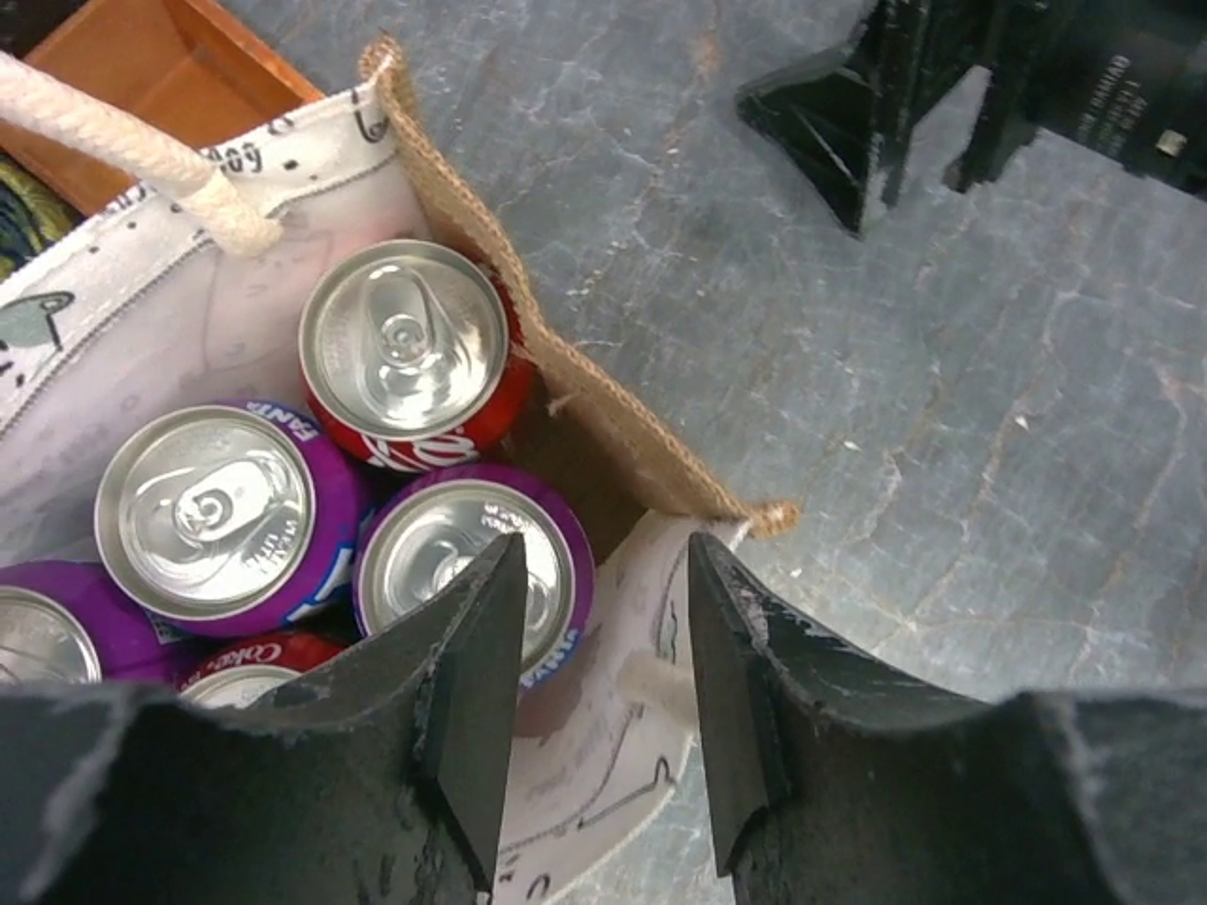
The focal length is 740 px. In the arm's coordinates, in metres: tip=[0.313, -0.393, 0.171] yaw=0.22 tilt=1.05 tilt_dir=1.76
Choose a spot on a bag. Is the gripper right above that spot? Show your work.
Bag: at (165, 306)
Where the gripper would land: (596, 553)
Offset right in the picture ≈ -0.108 m
Offset up in the picture ≈ 0.060 m
Picture right, in the arm's axes = (cos(yaw), sin(yaw)) = (cos(0.22), sin(0.22)) = (0.976, 0.218)
Picture up, in the arm's axes = (-sin(yaw), cos(yaw)) = (-0.218, 0.976)
Move = offset right * picture right + offset up * picture up = -0.108 * (0.976, 0.218) + 0.060 * (-0.218, 0.976) = (-0.118, 0.035) m
Goal = tip + move = (0.313, -0.393) + (-0.118, 0.035) = (0.195, -0.358) m
Length of the move = sqrt((-0.118)^2 + 0.035^2) = 0.123 m
Lined up (within 0.02 m)? 0.123 >= 0.02, so no
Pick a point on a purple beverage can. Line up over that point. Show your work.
Purple beverage can: at (72, 630)
Where the gripper would land: (596, 553)
Offset right in the picture ≈ -0.128 m
Offset up in the picture ≈ -0.018 m
Picture right, in the arm's axes = (cos(yaw), sin(yaw)) = (cos(0.22), sin(0.22)) = (0.976, 0.218)
Picture up, in the arm's axes = (-sin(yaw), cos(yaw)) = (-0.218, 0.976)
Move = offset right * picture right + offset up * picture up = -0.128 * (0.976, 0.218) + (-0.018) * (-0.218, 0.976) = (-0.121, -0.045) m
Goal = tip + move = (0.313, -0.393) + (-0.121, -0.045) = (0.192, -0.438) m
Length of the move = sqrt((-0.121)^2 + (-0.045)^2) = 0.129 m
Lined up to begin with (within 0.02 m)? 0.129 >= 0.02, so no
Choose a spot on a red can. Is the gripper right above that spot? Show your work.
Red can: at (417, 376)
Where the gripper would land: (596, 553)
Offset right in the picture ≈ -0.047 m
Offset up in the picture ≈ 0.045 m
Picture right, in the arm's axes = (cos(yaw), sin(yaw)) = (cos(0.22), sin(0.22)) = (0.976, 0.218)
Picture up, in the arm's axes = (-sin(yaw), cos(yaw)) = (-0.218, 0.976)
Move = offset right * picture right + offset up * picture up = -0.047 * (0.976, 0.218) + 0.045 * (-0.218, 0.976) = (-0.056, 0.034) m
Goal = tip + move = (0.313, -0.393) + (-0.056, 0.034) = (0.257, -0.359) m
Length of the move = sqrt((-0.056)^2 + 0.034^2) = 0.066 m
Lined up (within 0.02 m)? 0.066 >= 0.02, so no
